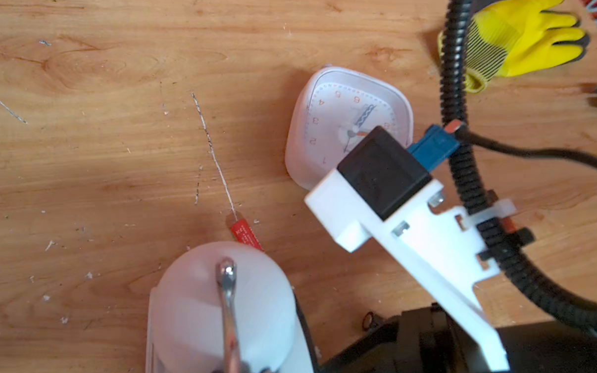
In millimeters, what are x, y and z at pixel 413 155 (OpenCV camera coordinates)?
(43, -11, 140)

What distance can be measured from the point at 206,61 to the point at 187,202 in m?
0.129

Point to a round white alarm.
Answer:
[215, 318]

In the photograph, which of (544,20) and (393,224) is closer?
(393,224)

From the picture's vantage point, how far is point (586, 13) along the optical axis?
548mm

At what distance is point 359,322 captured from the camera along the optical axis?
0.816 feet

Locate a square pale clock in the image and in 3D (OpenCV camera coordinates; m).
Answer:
(348, 128), at (0.036, -0.042, 0.274)

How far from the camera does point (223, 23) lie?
320mm

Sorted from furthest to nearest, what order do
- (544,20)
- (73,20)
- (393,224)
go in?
(544,20) > (73,20) > (393,224)

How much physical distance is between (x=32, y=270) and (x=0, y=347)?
4.3 cm

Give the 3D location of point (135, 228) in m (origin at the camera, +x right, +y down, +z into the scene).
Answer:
(-0.114, 0.027, 0.217)

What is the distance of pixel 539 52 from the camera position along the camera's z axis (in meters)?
0.439

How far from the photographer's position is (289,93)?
31.3cm

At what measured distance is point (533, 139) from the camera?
1.311 feet

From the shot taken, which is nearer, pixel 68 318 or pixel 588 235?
pixel 68 318

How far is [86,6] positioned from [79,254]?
211mm

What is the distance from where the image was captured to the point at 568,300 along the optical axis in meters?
0.122

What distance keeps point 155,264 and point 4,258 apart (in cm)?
9.3

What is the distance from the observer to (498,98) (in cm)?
40.9
